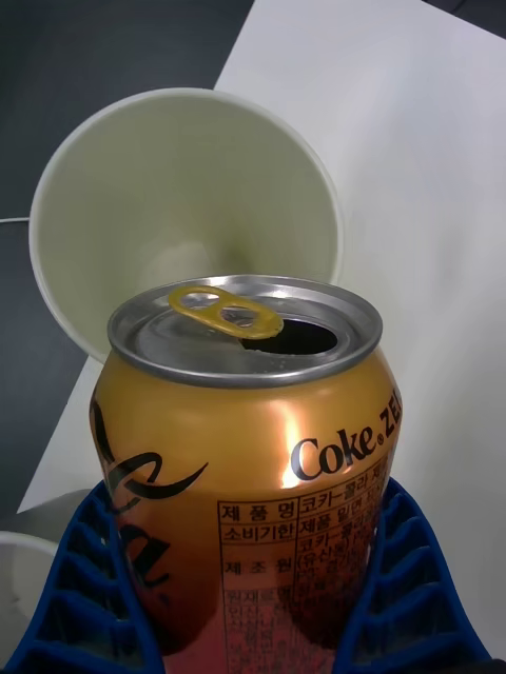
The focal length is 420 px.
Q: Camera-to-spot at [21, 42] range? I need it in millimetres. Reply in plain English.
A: I'd say 1305 millimeters.
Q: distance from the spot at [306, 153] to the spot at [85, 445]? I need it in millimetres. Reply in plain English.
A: Just about 378 millimeters.
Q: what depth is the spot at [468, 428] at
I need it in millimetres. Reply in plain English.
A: It's 531 millimeters away.
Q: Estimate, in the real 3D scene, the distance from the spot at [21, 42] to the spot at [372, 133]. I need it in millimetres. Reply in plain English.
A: Roughly 1326 millimeters in a straight line.
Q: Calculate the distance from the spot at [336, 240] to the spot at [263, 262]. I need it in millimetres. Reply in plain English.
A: Approximately 159 millimeters.
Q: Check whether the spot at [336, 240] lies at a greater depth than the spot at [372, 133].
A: no
